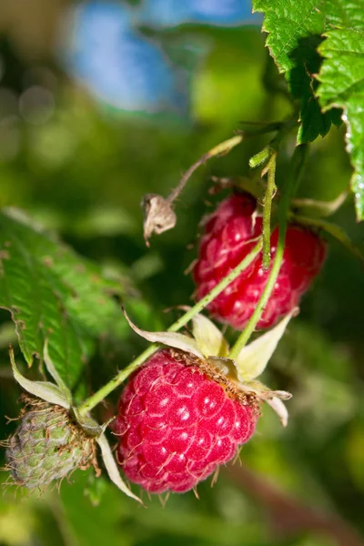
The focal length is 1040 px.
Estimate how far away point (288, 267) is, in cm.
16.1
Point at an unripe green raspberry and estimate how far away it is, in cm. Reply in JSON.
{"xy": [46, 445], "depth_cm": 14.3}
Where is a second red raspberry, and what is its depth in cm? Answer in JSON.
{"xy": [252, 281], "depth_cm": 15.9}
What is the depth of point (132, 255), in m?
0.213
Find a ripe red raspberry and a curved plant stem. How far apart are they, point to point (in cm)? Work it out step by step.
Ripe red raspberry: at (177, 426), depth ~ 14.5 cm
Curved plant stem: at (279, 250), depth ~ 15.0 cm
Offset in the image plane ~ 2.9 cm
Depth offset = 15.0 - 14.5 = 0.5 cm
Total distance = sqrt(offset in the image plane**2 + depth offset**2) = sqrt(2.9**2 + 0.5**2) = 2.9 cm
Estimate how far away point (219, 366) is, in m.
0.147
